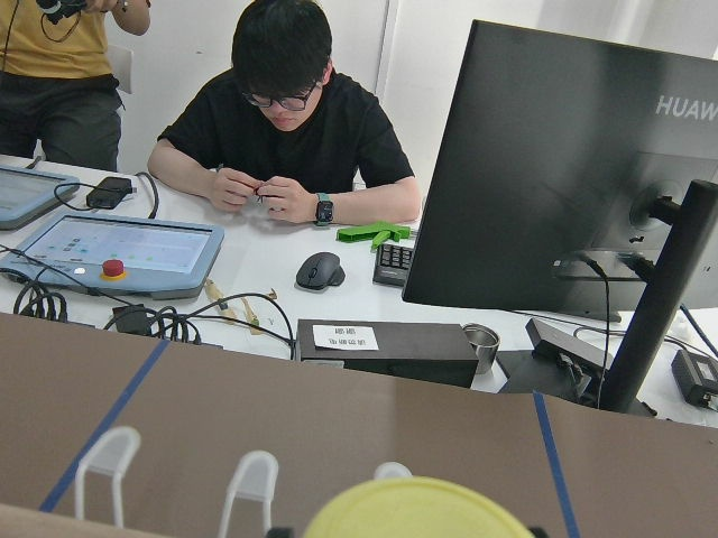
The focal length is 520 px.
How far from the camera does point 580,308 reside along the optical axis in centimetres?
67.1

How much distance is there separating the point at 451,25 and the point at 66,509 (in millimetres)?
2191

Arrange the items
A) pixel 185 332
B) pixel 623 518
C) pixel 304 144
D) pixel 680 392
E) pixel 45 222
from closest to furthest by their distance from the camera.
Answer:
pixel 623 518, pixel 185 332, pixel 680 392, pixel 45 222, pixel 304 144

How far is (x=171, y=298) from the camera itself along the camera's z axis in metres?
0.79

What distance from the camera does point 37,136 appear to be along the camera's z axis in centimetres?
145.4

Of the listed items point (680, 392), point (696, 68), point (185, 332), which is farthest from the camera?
point (680, 392)

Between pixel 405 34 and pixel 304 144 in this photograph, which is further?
pixel 405 34

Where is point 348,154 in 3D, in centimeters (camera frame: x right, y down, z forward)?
(-2.8, -26.3, 120.2)

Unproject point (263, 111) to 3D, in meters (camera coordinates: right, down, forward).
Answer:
(-0.199, -0.319, 1.062)

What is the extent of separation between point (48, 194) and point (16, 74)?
667 mm

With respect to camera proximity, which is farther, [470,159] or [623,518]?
[470,159]

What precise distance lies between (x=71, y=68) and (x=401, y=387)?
1434 mm

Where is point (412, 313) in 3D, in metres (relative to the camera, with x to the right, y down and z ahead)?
(0.086, 0.076, 0.858)

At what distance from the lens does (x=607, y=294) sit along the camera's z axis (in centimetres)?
60.6

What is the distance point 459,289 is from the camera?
621 millimetres

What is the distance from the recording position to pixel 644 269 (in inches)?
25.25

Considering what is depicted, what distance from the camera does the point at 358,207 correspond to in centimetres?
111.5

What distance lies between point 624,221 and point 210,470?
51.3cm

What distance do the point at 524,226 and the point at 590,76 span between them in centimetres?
16.6

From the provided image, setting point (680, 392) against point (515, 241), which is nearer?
point (515, 241)

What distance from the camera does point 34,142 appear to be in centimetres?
149.1

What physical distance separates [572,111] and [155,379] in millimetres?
487

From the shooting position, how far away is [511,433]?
50.2cm
